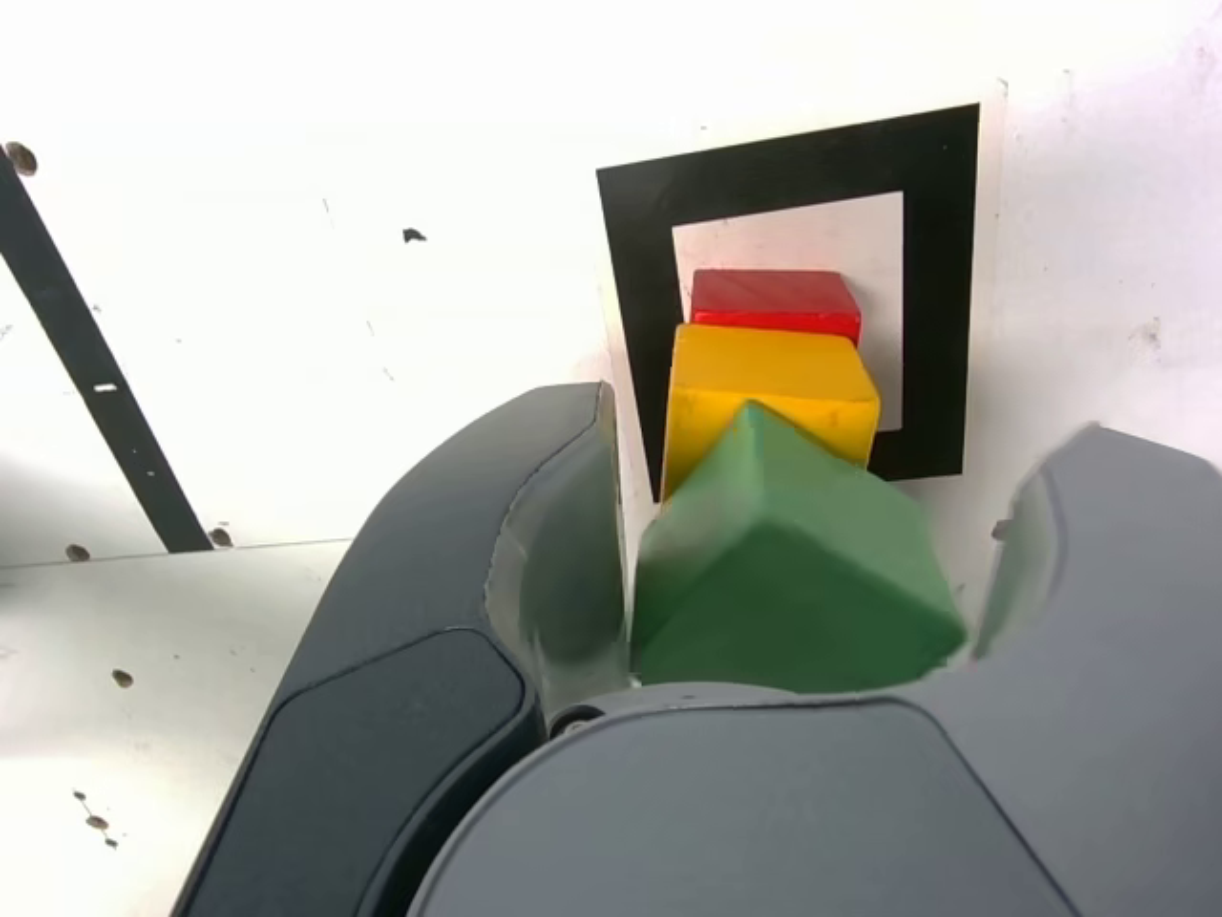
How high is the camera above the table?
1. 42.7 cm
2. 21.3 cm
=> 2.
